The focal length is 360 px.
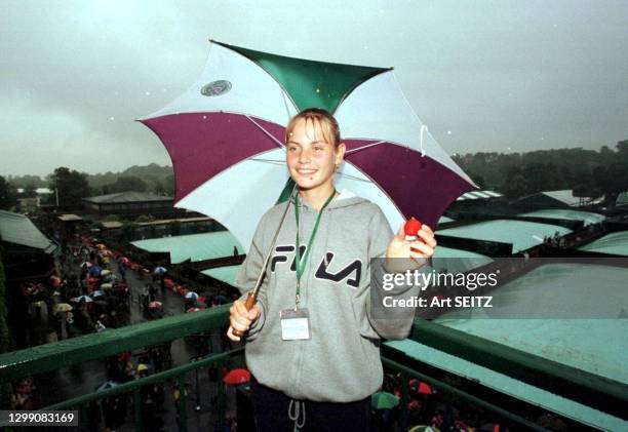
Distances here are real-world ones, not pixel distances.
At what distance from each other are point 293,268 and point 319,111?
0.73m

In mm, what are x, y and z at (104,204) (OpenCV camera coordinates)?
(-26562, -1429, 45344)

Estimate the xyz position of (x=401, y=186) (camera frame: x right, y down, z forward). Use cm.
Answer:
(63, -21, 259)

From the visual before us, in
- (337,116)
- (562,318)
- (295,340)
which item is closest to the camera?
(295,340)

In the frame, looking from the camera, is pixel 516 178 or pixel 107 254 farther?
pixel 516 178

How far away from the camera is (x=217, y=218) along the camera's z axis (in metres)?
2.58

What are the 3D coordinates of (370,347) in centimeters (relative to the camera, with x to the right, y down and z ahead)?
(24, 55, 151)

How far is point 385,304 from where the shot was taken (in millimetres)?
1369

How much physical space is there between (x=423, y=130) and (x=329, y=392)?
1.81 meters

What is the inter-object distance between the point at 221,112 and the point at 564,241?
34.9 meters

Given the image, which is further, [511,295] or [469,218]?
[469,218]

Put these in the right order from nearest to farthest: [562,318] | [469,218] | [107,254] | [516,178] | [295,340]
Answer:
[295,340] → [562,318] → [107,254] → [469,218] → [516,178]

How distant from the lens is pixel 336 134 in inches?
66.2

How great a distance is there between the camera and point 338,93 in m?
2.43

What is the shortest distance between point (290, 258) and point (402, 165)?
133cm

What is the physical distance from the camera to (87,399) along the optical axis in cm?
163

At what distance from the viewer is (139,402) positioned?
1787 millimetres

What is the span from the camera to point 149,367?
921 cm

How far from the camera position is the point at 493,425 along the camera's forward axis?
337 inches

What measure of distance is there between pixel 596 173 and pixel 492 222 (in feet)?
128

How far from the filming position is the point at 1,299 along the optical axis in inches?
248

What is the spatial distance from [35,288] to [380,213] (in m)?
18.5

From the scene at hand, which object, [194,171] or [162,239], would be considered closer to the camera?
[194,171]
